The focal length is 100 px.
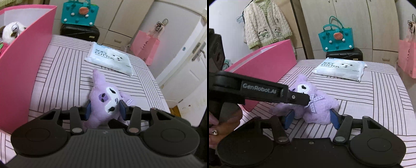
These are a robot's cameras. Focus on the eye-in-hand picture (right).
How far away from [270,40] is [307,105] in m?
1.04

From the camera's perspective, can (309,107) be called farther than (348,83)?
No

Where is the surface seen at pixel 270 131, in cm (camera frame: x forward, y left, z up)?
(15.0, 7.2, -7.6)

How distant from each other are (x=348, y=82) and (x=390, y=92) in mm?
111

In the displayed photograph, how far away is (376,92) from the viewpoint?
0.18 meters

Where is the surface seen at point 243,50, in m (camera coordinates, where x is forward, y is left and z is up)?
(1.185, 1.090, 0.630)

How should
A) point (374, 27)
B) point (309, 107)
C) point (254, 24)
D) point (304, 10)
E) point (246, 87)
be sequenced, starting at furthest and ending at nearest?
1. point (304, 10)
2. point (254, 24)
3. point (374, 27)
4. point (309, 107)
5. point (246, 87)

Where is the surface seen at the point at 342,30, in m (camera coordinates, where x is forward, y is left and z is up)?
(0.692, -0.275, 0.510)

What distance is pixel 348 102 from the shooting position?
0.18 metres

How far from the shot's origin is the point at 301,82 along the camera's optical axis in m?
0.19

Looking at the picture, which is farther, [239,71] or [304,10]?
[304,10]

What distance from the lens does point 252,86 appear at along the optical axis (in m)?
0.08

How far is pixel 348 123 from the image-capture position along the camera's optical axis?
0.264 feet

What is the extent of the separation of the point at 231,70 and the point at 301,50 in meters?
1.12

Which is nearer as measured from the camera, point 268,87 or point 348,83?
point 268,87

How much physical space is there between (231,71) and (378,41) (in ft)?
3.97

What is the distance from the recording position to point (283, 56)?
0.32 metres

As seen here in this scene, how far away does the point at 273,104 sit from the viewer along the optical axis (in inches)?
8.74

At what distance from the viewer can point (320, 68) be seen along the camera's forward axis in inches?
10.84

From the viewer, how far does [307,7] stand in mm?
766

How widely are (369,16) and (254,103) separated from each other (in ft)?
3.67

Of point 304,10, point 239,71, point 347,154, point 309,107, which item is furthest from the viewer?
point 304,10

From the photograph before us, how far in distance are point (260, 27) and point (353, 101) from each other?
3.648 ft
